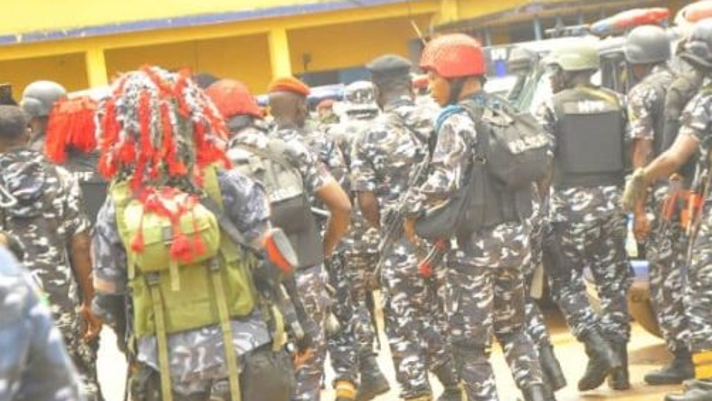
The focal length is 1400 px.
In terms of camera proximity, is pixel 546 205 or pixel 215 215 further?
pixel 546 205

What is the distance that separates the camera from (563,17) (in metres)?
23.9

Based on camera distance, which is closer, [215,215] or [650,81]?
[215,215]

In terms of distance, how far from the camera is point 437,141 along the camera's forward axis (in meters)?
6.26

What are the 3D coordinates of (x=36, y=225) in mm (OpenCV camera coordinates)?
(-1518, 118, 6711)

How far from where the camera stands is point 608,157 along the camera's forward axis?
7.89 m

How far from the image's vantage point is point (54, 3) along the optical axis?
82.4ft

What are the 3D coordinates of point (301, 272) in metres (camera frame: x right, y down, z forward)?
(-0.24, 0.32, 6.36)

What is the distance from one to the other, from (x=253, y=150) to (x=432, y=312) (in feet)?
6.37

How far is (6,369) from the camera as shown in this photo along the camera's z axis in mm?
2096

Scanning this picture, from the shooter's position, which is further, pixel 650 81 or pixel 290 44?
pixel 290 44

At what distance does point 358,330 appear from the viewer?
8.28 m

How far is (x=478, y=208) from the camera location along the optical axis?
20.6 feet

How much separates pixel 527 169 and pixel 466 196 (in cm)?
30

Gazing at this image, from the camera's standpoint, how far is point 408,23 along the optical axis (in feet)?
89.8

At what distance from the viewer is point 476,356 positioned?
6.36 metres

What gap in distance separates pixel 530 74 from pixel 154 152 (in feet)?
20.1

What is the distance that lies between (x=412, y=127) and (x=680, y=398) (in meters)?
2.00

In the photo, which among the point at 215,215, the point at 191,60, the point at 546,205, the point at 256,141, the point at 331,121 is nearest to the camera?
the point at 215,215

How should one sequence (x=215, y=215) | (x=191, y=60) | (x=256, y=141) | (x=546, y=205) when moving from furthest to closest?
(x=191, y=60) → (x=546, y=205) → (x=256, y=141) → (x=215, y=215)

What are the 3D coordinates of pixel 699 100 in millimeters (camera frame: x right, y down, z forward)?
(1745, -508, 7061)

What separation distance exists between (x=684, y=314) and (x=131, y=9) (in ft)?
62.7

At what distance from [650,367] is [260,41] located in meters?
19.4
